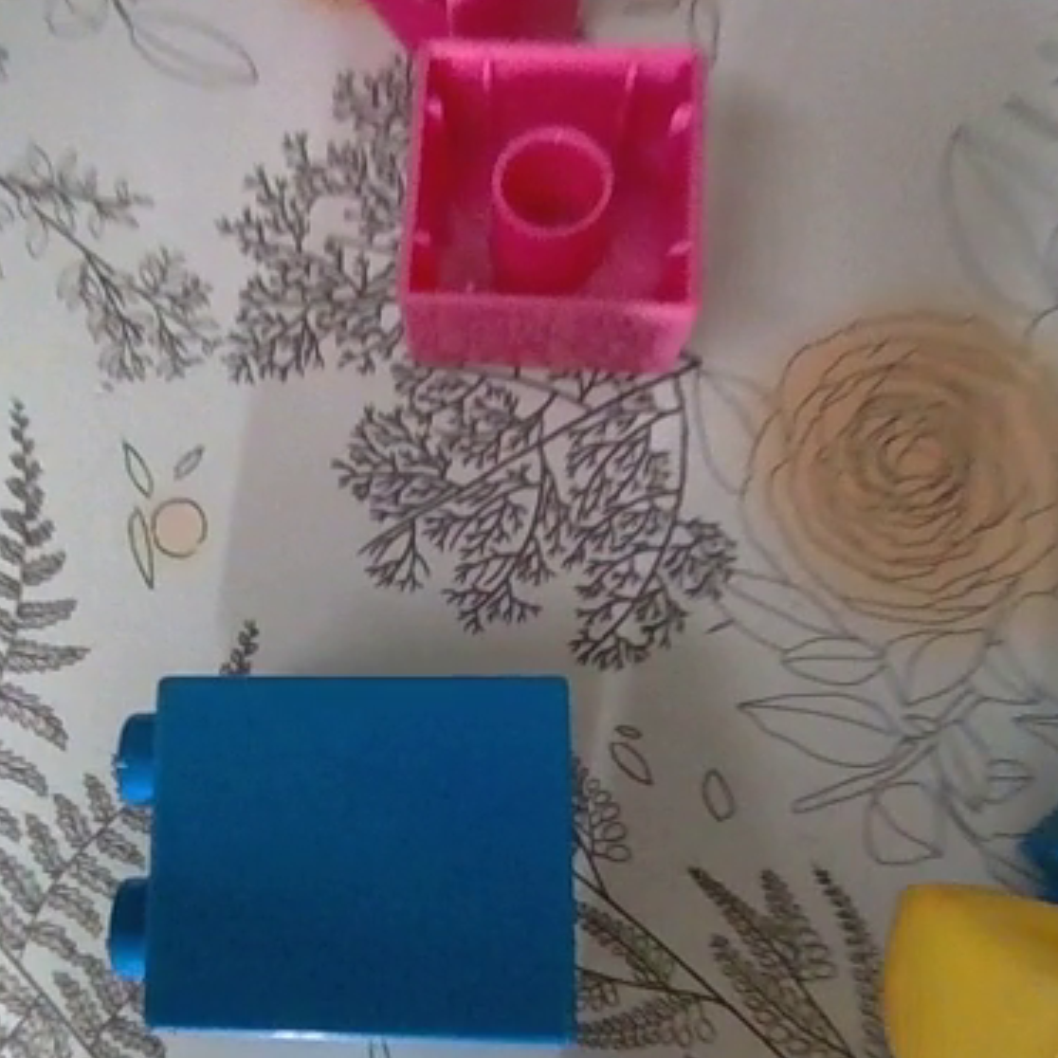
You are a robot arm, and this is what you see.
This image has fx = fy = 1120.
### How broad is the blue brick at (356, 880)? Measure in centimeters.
Approximately 4 centimeters.

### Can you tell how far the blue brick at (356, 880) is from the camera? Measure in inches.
Approximately 4 inches.

